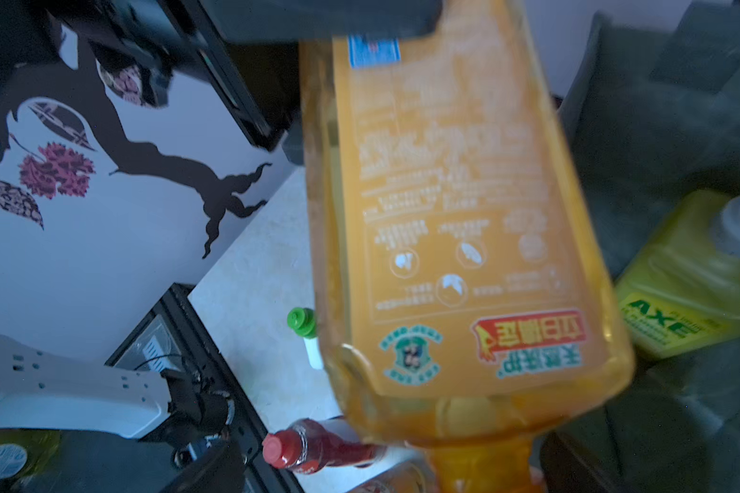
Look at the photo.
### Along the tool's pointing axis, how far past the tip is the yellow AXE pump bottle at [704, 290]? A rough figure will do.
Around 14 cm forward.

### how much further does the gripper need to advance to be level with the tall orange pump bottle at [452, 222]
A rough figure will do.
Something like 2 cm.

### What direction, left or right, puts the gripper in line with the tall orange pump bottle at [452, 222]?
Right, judging by the image.

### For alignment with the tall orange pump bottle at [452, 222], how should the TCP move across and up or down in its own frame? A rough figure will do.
Shift 2 cm right and 6 cm up.

